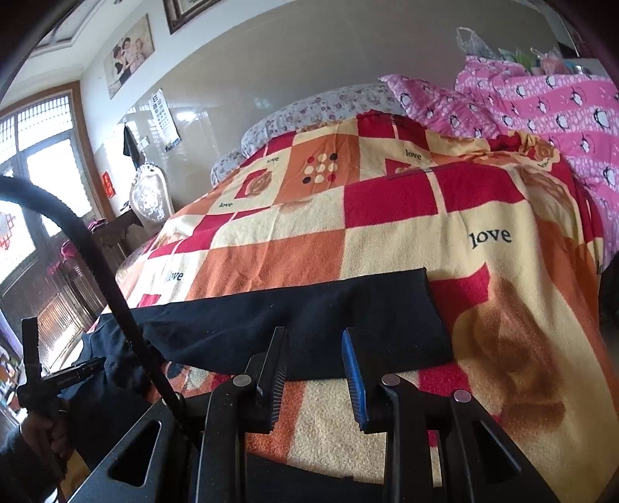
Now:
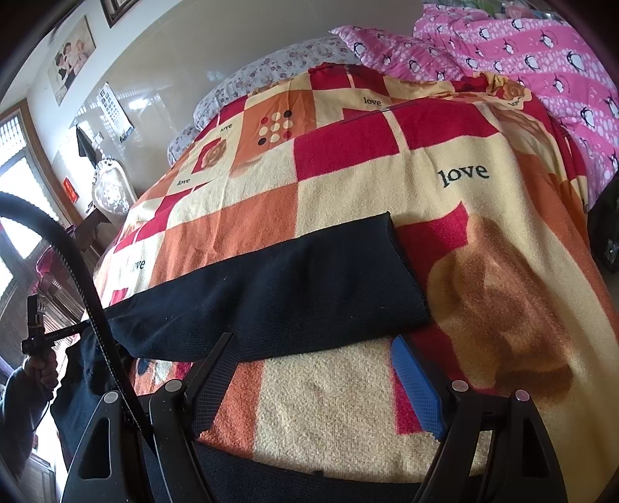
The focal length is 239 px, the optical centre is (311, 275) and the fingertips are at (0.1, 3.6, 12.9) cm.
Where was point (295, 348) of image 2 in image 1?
[335, 373]
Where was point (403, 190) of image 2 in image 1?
[438, 249]
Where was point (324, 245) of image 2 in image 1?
[367, 289]
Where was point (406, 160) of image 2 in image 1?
[442, 221]
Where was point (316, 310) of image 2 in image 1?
[359, 344]
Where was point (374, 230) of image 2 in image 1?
[413, 282]
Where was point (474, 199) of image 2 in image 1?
[496, 261]
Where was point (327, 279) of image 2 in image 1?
[370, 319]
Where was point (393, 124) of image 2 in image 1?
[434, 186]
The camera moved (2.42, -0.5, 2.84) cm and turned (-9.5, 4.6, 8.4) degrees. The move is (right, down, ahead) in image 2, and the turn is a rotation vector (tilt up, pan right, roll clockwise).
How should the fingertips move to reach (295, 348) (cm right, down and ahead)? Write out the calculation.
Match in image 1: (335, 373)
Lens distortion: too large to triangulate
Depth ≈ 14.6 cm
Right of the camera = (x − centre x) × depth ÷ focal length = (295 − 311) × 14.6 ÷ 239 = -1.0 cm
Down from the camera = (y − centre y) × depth ÷ focal length = (348 − 275) × 14.6 ÷ 239 = 4.5 cm
Offset = (right, down, depth) − fingertips = (-1.0, 4.5, 14.6) − (0.1, 3.6, 12.9) = (-1.1, 0.9, 1.7) cm
Would the fingertips close on that exact spot? maybe
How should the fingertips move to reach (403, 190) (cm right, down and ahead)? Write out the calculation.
Match in image 1: (438, 249)
Lens distortion: too large to triangulate
Depth ≈ 21.1 cm
Right of the camera ≈ 9.0 cm
Down from the camera ≈ -8.3 cm
Offset = (right, down, depth) − fingertips = (9.0, -8.3, 21.1) − (0.1, 3.6, 12.9) = (8.9, -11.9, 8.2) cm
Would the fingertips close on that exact spot? no
